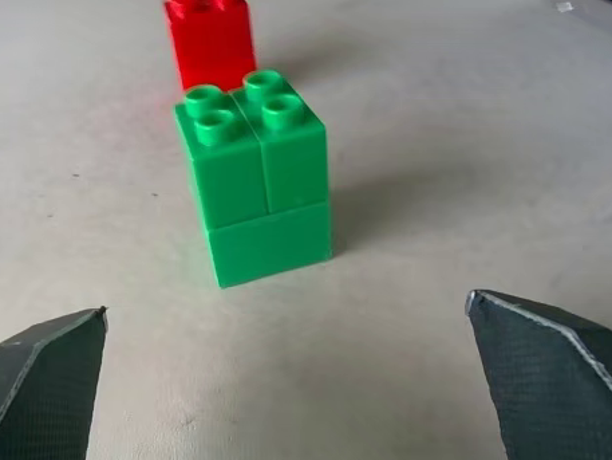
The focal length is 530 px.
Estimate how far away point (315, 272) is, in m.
0.153
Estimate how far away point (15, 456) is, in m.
0.065
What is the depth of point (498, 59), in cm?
21.5
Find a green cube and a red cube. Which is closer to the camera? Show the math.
Green cube: pixel (259, 183), depth ≈ 13.5 cm
Red cube: pixel (209, 35), depth ≈ 20.6 cm
Depths: 13.5 < 20.6
Closer: green cube
